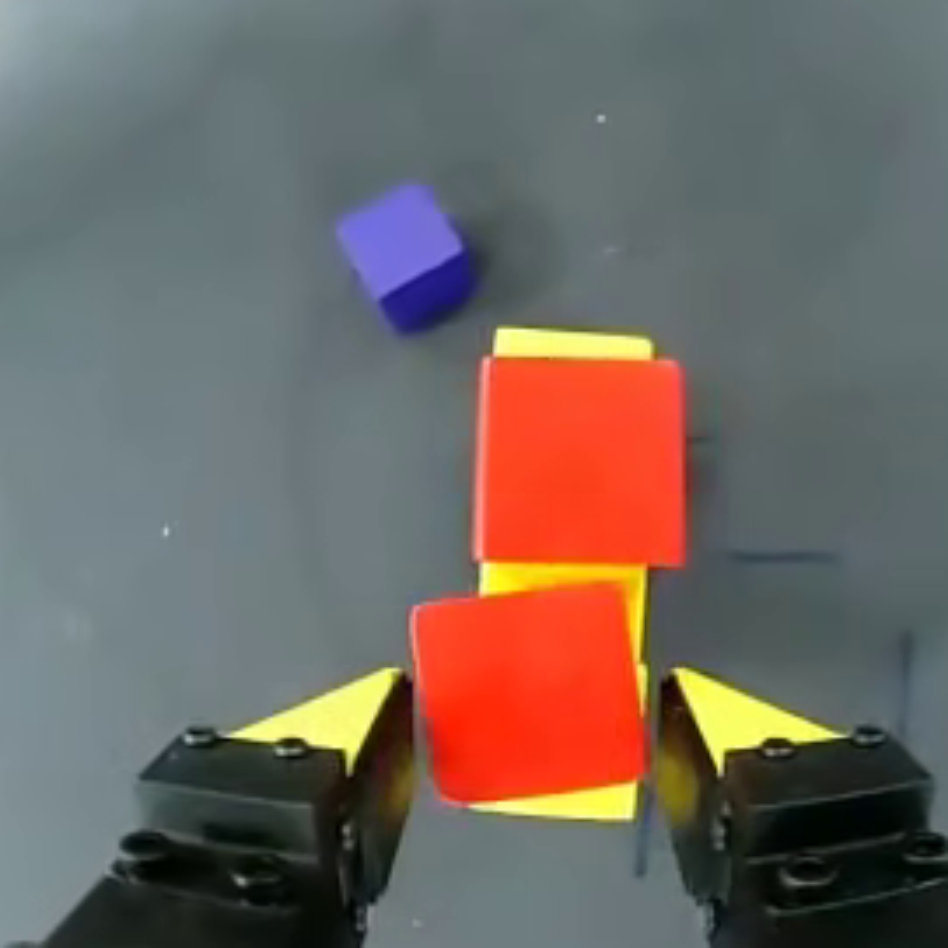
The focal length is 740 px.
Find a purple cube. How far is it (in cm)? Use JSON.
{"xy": [404, 246], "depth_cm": 21.0}
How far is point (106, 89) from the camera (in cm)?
26.2
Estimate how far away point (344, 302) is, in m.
0.24
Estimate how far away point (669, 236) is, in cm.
24.2
